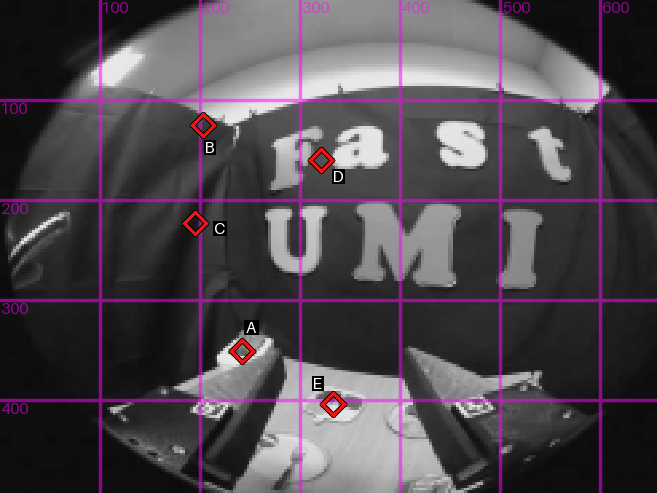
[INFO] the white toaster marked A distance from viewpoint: 56 centimeters
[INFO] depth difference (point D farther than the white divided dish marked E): 38 centimeters
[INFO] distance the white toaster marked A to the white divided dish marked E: 32 centimeters
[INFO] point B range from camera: 95 centimeters
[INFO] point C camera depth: 94 centimeters
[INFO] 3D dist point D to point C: 65 centimeters
